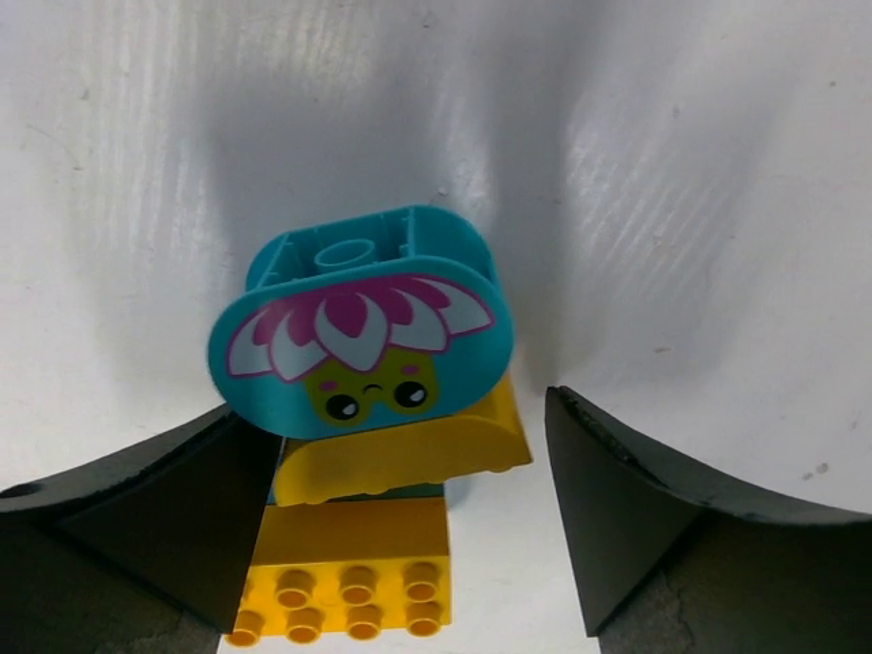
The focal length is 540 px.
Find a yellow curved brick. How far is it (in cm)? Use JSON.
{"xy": [409, 450], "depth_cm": 11.1}
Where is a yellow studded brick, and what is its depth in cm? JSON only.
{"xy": [352, 583], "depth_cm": 12.9}
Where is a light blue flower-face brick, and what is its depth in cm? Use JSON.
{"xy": [361, 341], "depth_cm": 9.4}
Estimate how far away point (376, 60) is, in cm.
10.7
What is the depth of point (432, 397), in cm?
10.1
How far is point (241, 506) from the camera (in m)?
0.12
